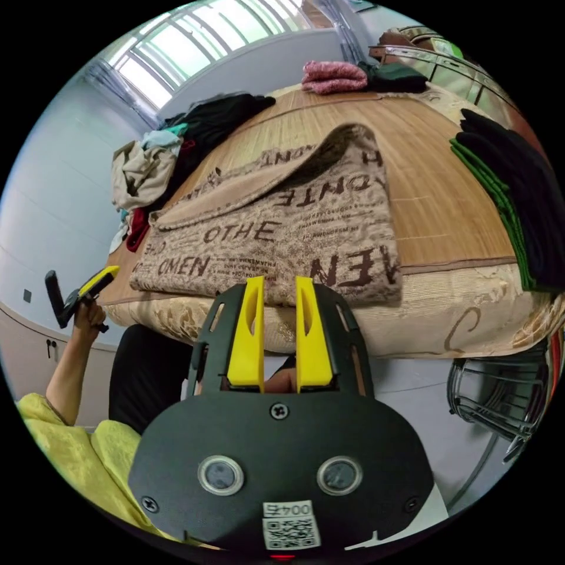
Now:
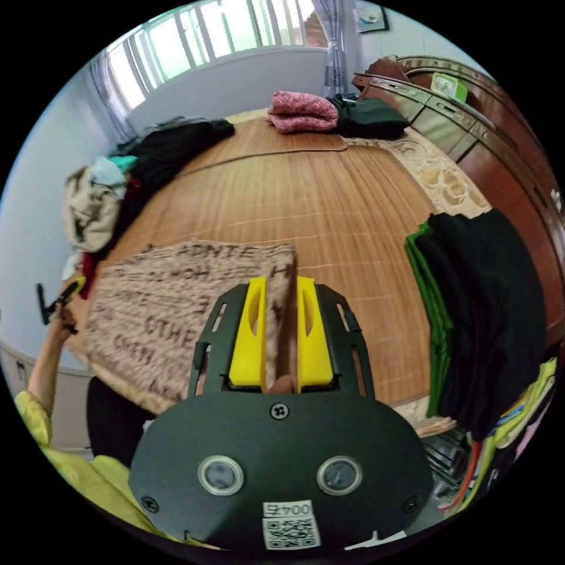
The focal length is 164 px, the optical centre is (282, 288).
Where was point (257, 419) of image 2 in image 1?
on the gripper
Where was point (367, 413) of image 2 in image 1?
on the gripper
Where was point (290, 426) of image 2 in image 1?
on the gripper
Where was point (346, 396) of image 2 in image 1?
on the gripper
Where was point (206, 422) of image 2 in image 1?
on the gripper
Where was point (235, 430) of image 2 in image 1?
on the gripper
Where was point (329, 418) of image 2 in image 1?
on the gripper
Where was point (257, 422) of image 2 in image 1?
on the gripper
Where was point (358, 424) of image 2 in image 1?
on the gripper
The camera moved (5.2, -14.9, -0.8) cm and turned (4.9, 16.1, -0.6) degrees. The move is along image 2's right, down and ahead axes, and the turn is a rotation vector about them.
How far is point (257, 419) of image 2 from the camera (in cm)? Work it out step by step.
Match in image 1: it moves with the camera, so can't triangulate
Depth by eye ~ 4.2 cm
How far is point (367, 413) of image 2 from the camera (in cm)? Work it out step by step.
Match in image 1: it moves with the camera, so can't triangulate
Depth by eye ~ 4.2 cm
